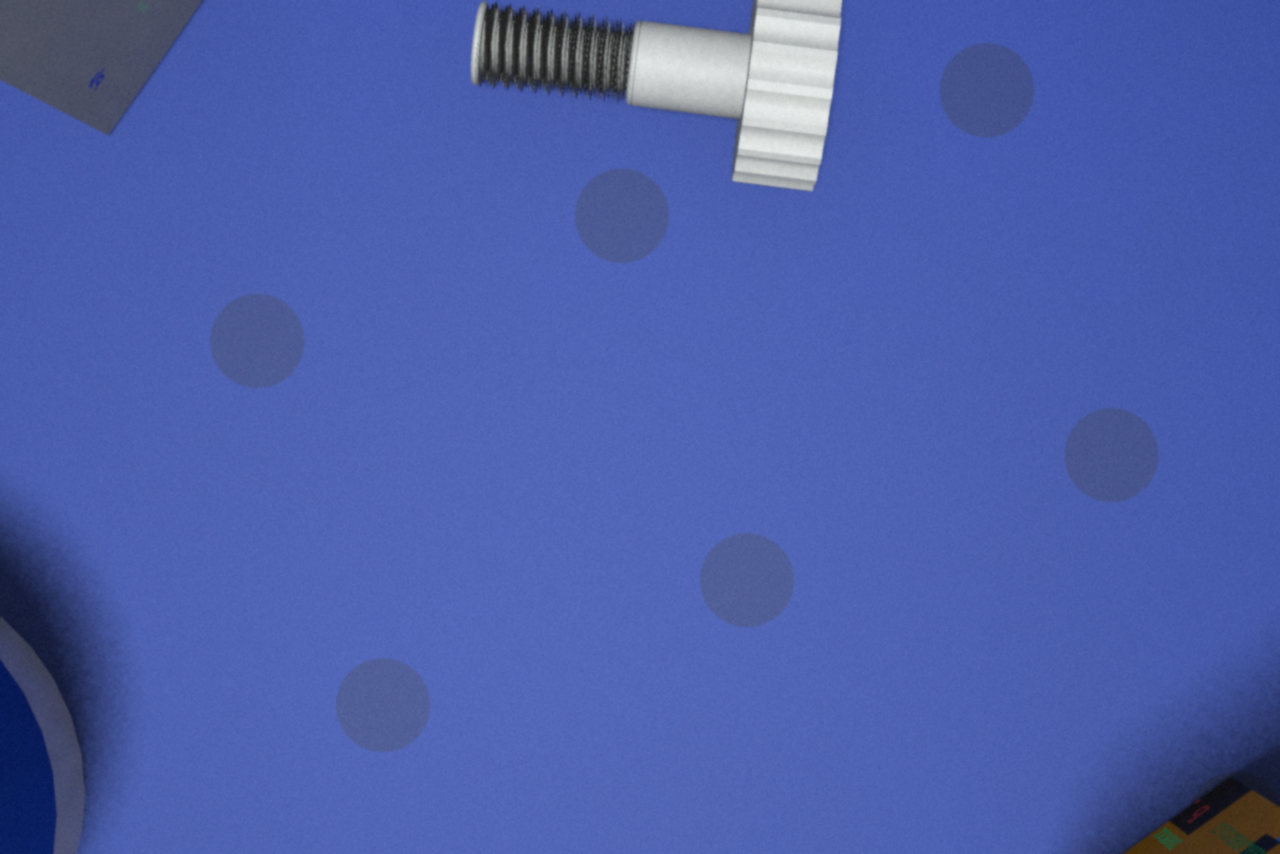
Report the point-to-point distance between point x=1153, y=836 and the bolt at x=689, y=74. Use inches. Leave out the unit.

5.0

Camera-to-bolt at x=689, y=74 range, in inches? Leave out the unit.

11.2

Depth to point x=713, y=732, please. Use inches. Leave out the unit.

12.0

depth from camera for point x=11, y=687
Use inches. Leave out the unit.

11.3

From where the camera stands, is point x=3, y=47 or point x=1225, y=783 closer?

point x=3, y=47

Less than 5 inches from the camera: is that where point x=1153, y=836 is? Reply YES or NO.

NO

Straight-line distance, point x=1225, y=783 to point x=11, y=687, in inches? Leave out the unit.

6.7

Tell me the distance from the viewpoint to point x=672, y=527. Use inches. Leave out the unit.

12.0

